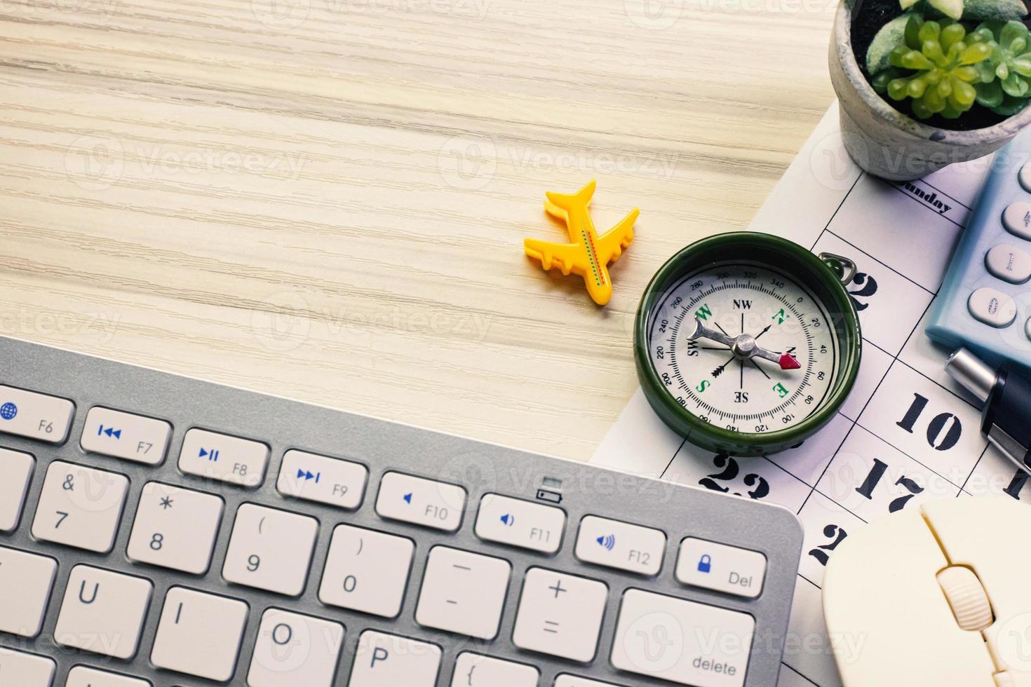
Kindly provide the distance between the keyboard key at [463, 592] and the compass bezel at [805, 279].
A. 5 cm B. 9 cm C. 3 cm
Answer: B
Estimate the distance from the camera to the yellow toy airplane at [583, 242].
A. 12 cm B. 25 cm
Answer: B
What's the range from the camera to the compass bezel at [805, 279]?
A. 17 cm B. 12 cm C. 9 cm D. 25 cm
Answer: D
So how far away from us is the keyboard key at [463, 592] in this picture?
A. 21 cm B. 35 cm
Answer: A
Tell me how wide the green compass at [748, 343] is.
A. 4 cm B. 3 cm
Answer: A
